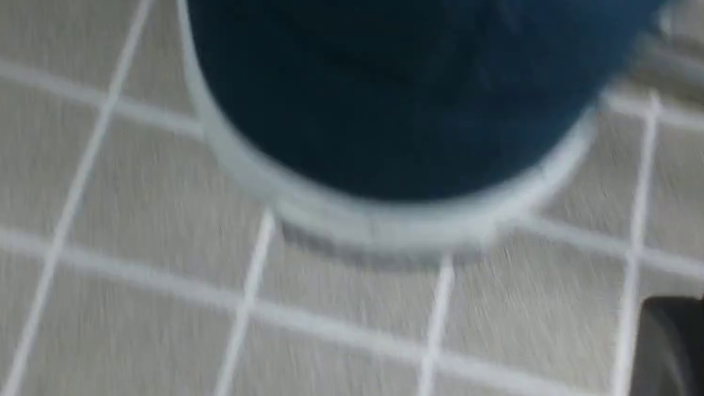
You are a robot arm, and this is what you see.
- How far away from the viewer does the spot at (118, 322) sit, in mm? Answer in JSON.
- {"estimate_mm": 230}
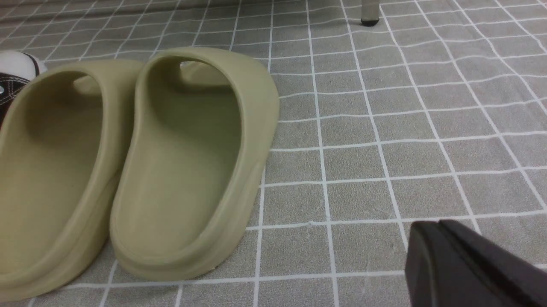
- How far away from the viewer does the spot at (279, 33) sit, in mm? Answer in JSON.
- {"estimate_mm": 498}
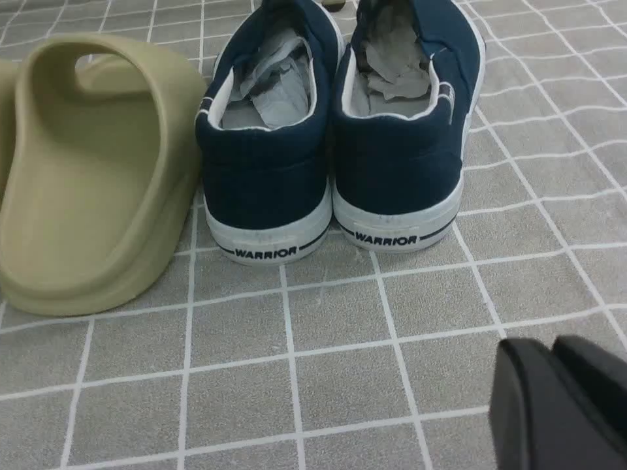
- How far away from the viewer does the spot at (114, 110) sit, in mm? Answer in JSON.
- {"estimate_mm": 376}
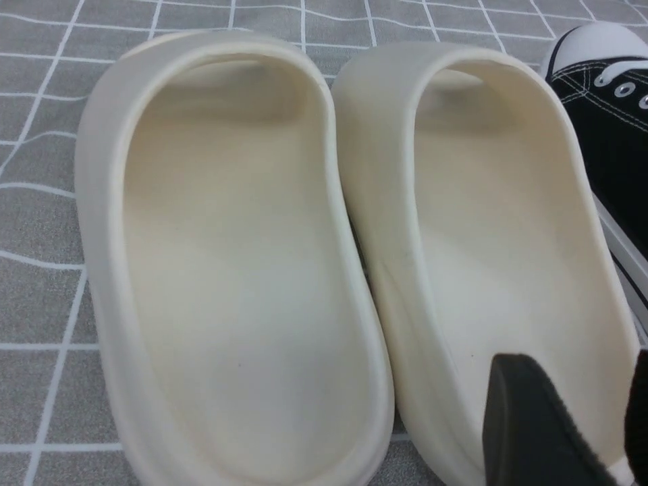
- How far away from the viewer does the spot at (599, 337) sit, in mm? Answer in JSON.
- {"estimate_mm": 240}
